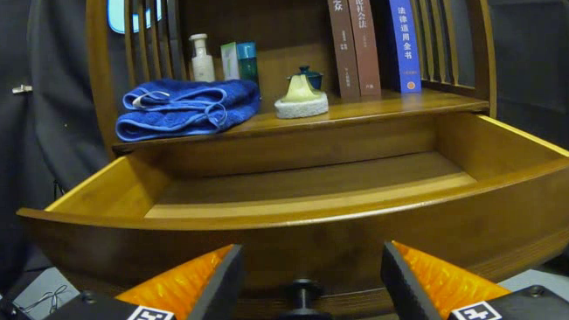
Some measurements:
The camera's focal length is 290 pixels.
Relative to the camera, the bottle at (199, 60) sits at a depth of 52 centimeters.
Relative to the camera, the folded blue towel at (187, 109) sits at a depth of 34 centimeters.
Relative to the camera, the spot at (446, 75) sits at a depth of 42 centimeters.
